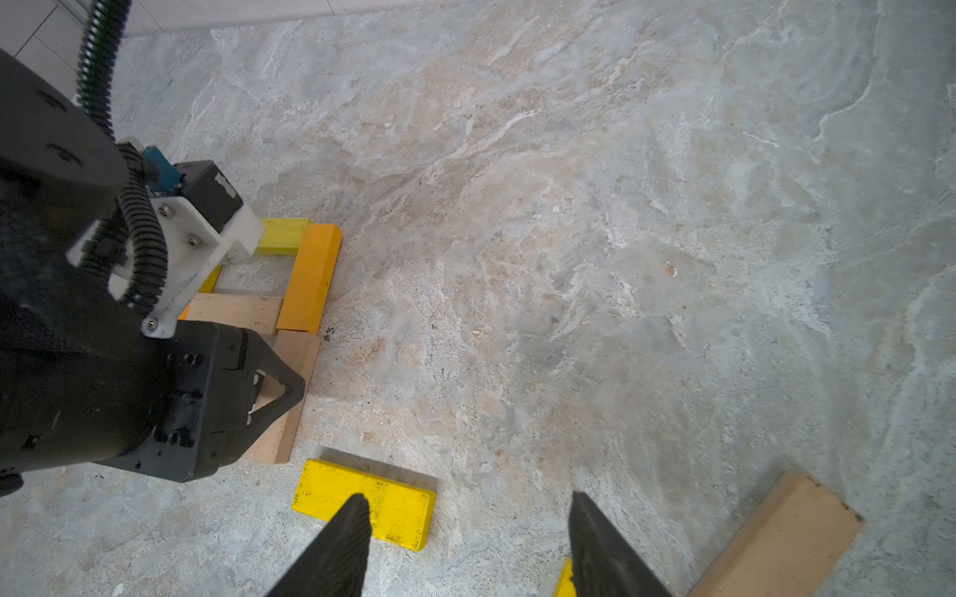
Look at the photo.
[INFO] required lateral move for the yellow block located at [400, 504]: left
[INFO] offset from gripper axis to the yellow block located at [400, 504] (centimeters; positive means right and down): [-4.1, 10.5]
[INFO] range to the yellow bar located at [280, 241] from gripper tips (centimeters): 29.0
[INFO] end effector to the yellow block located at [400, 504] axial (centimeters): 7.7
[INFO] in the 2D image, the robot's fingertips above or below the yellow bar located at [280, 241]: below
